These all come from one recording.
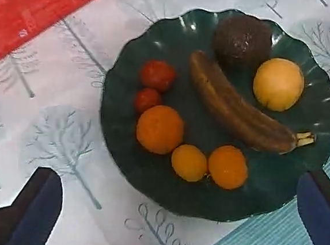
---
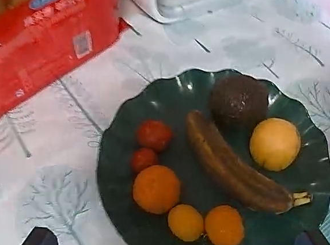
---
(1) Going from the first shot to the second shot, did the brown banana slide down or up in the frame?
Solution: down
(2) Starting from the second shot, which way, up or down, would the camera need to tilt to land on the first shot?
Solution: down
